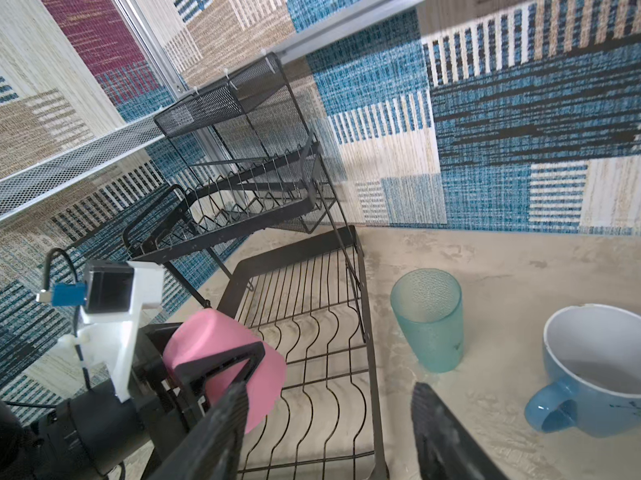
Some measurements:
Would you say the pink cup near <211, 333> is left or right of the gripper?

Left.

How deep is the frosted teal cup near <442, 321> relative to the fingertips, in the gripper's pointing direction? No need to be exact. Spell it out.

Seven inches.

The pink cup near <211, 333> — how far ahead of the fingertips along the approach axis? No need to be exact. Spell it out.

Five inches.

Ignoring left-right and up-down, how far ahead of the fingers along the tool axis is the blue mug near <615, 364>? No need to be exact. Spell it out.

Five inches.

